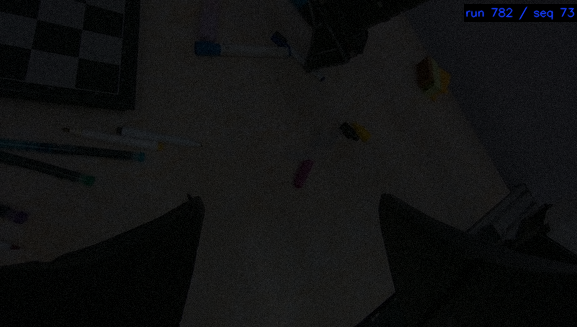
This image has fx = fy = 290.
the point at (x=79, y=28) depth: 29.8 cm
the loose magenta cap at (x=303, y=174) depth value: 37.6 cm
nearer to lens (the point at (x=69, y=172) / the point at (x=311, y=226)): the point at (x=69, y=172)
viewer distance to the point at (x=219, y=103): 36.8 cm
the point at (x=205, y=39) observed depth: 38.4 cm
